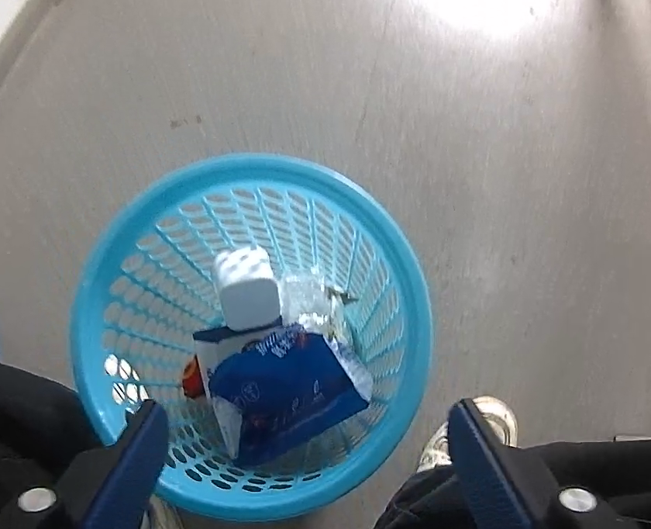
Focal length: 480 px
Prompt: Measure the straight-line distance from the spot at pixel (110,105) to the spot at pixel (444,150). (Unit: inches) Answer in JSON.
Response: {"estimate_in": 20.5}

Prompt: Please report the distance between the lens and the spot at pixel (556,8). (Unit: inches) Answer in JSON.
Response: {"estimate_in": 27.4}

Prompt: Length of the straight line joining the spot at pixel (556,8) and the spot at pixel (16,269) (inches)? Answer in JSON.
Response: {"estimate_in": 39.4}

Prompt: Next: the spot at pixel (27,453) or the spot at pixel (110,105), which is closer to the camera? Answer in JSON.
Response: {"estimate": "spot at pixel (27,453)"}

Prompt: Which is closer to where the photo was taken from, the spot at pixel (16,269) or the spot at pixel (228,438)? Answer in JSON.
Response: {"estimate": "spot at pixel (228,438)"}

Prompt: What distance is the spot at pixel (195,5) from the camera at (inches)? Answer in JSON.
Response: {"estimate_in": 29.2}

